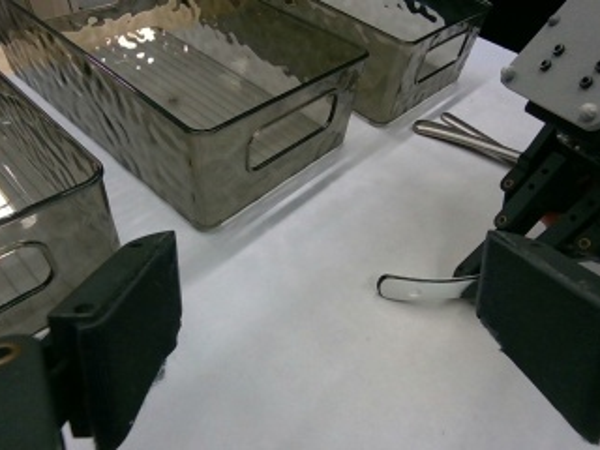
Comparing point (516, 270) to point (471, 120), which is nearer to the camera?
point (516, 270)

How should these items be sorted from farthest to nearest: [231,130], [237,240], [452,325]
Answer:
[237,240] > [452,325] > [231,130]

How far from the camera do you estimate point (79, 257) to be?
18.7cm

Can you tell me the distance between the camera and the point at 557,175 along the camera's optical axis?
0.213 meters

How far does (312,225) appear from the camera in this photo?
0.887 ft

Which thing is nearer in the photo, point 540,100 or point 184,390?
point 540,100

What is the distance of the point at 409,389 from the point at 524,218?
113 mm

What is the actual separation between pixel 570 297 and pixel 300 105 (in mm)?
205

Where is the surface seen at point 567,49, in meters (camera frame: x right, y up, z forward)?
(0.109, 0.071, 0.165)

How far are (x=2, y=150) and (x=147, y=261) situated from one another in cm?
26.7

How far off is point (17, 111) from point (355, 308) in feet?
0.709

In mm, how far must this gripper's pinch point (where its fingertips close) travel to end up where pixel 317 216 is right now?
164

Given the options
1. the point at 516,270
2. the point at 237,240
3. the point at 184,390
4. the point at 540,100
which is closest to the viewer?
the point at 516,270

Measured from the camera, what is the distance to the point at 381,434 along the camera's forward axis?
0.188 m

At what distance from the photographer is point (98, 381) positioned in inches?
2.54

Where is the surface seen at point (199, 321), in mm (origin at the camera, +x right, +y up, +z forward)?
(-53, -51, 214)

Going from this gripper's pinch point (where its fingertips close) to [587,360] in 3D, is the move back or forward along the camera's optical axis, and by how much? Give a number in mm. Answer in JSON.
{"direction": "back", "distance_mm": 47}

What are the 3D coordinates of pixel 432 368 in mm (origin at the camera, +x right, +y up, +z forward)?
(69, -75, 213)

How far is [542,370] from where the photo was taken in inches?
3.03

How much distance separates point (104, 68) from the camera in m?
0.227

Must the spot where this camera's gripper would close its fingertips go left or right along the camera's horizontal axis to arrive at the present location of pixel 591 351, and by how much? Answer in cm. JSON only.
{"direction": "right", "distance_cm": 3.9}

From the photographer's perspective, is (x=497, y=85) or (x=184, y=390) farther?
(x=497, y=85)

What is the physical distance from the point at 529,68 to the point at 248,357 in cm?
18.5

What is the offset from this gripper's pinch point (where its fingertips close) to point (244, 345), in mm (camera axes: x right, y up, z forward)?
(-38, -54, 95)

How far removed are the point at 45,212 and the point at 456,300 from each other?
0.218 meters

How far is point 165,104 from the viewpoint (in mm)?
337

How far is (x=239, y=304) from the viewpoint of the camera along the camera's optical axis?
22.4 cm
